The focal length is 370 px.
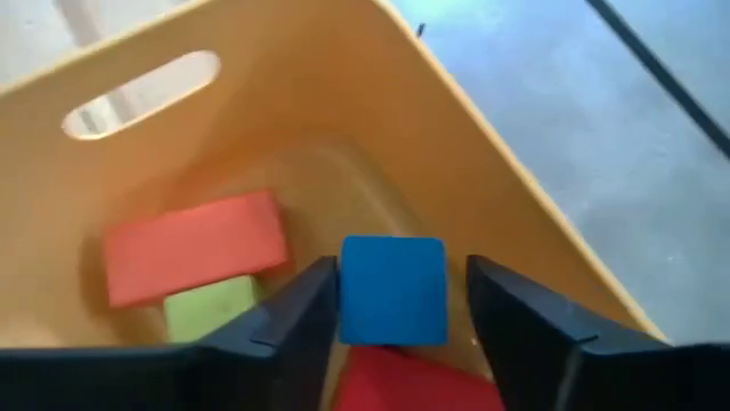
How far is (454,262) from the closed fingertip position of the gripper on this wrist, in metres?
0.041

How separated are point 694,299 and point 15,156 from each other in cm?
25.4

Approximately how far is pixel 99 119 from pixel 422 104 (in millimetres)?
146

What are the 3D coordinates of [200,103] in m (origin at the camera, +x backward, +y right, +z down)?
(-0.119, -0.055, -0.033)

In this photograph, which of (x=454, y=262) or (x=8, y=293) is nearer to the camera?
(x=8, y=293)

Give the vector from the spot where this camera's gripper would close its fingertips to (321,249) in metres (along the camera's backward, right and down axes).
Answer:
(-0.035, -0.030, -0.002)

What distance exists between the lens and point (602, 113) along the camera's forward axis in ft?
0.622

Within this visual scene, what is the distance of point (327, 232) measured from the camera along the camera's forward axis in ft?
0.475

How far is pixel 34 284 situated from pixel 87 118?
0.084m

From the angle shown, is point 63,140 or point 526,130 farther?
point 526,130

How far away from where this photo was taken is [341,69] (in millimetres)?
130

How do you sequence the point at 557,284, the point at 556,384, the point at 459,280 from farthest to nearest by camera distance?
1. the point at 459,280
2. the point at 557,284
3. the point at 556,384

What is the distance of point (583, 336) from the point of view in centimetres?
6.1

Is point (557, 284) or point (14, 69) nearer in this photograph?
point (557, 284)

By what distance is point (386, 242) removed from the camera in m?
0.099

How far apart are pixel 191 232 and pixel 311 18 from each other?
3.16 inches

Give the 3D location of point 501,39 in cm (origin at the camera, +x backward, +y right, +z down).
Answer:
(-19.4, 6.8, -8.8)

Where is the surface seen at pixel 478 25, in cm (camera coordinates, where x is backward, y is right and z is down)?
(-19.5, 5.6, -9.5)

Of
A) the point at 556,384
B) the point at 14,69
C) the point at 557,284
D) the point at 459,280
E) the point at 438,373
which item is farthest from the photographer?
the point at 14,69

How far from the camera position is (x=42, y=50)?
167mm

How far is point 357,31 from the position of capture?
0.110 m

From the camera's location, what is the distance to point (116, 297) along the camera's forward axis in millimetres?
114

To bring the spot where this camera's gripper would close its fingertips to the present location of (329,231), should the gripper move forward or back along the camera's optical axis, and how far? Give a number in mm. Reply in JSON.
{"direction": "forward", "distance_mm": 36}

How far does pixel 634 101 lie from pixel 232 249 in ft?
0.691

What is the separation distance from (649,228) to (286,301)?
0.590ft

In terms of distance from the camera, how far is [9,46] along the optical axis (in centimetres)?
16.6

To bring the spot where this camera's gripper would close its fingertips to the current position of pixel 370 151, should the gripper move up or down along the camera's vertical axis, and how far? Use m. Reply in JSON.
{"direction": "up", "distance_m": 0.042}
